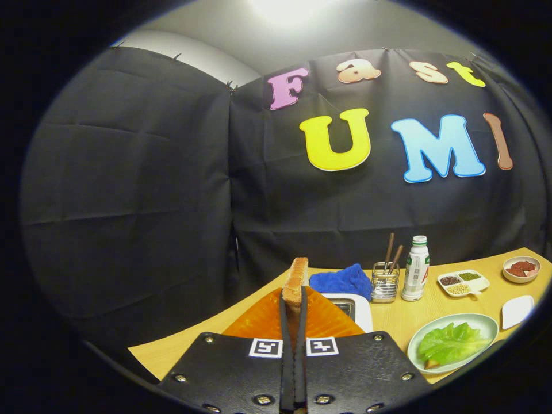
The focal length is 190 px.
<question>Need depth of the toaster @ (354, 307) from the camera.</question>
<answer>Relative to the camera, the toaster @ (354, 307) sits at a depth of 18.0 centimetres.</answer>
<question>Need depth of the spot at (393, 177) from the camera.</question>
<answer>Relative to the camera, the spot at (393, 177) sits at a depth of 58.6 centimetres.</answer>
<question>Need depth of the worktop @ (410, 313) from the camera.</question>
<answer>Relative to the camera, the worktop @ (410, 313) sits at a depth of 29.0 centimetres.</answer>
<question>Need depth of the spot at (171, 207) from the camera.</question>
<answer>Relative to the camera, the spot at (171, 207) sits at a depth of 71.6 centimetres.</answer>
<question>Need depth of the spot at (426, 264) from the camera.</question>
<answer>Relative to the camera, the spot at (426, 264) sits at a depth of 31.6 centimetres.</answer>
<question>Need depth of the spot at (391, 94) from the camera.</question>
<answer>Relative to the camera, the spot at (391, 94) sits at a depth of 55.6 centimetres.</answer>
